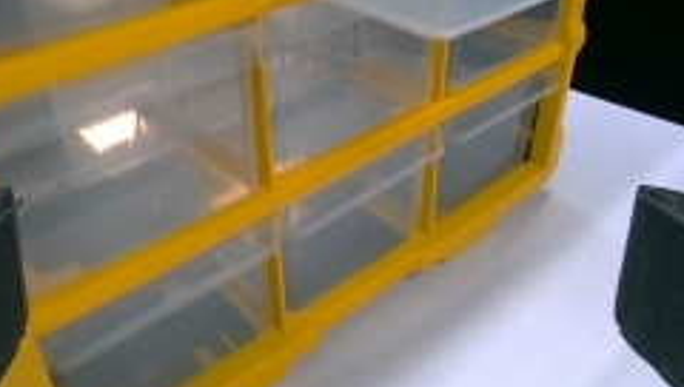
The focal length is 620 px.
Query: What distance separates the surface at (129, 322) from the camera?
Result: I'd estimate 248 mm.
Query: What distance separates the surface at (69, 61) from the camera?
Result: I'd estimate 187 mm.
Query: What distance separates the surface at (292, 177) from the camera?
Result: I'd estimate 292 mm.
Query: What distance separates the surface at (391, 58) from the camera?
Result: I'd estimate 314 mm.
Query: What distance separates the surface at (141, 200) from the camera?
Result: I'd estimate 236 mm.
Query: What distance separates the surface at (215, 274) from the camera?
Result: I'd estimate 272 mm.
